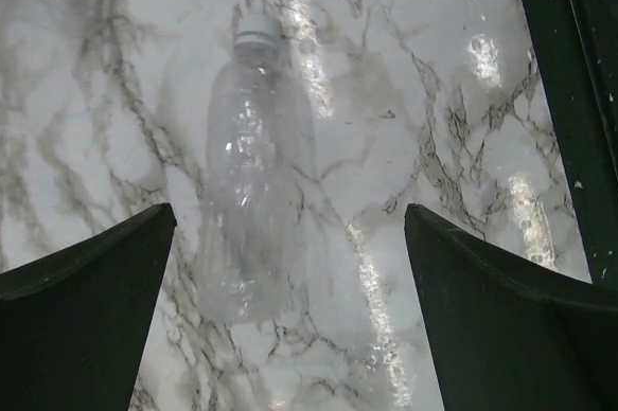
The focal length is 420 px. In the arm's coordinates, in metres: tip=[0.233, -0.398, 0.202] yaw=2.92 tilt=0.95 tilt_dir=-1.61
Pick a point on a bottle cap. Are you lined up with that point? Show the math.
Bottle cap: at (258, 29)
Going straight down, the gripper lands at: (354, 197)
Gap right in the picture ~ -0.075 m
Gap up in the picture ~ 0.135 m
Picture right, in the arm's axes = (cos(yaw), sin(yaw)) = (cos(2.92), sin(2.92)) = (-0.976, 0.220)
Picture up, in the arm's axes = (-sin(yaw), cos(yaw)) = (-0.220, -0.976)
Move = gap right * picture right + gap up * picture up = -0.075 * (-0.976, 0.220) + 0.135 * (-0.220, -0.976) = (0.043, -0.148) m
Goal = tip + move = (0.233, -0.398) + (0.043, -0.148) = (0.276, -0.546) m
Distance to move = sqrt(0.043**2 + (-0.148)**2) = 0.154 m
Lined up (within 0.02 m)? 0.154 >= 0.02, so no
